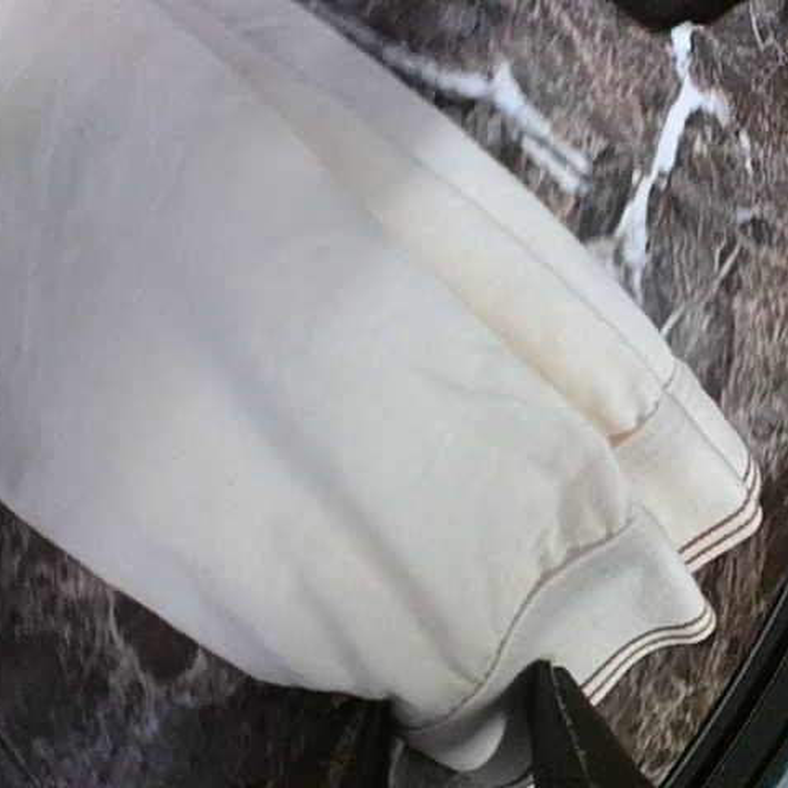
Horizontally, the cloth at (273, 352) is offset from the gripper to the left.
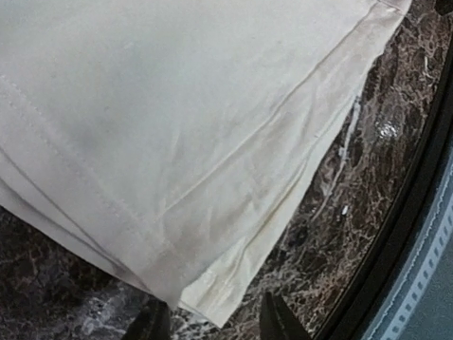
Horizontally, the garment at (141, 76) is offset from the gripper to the left.
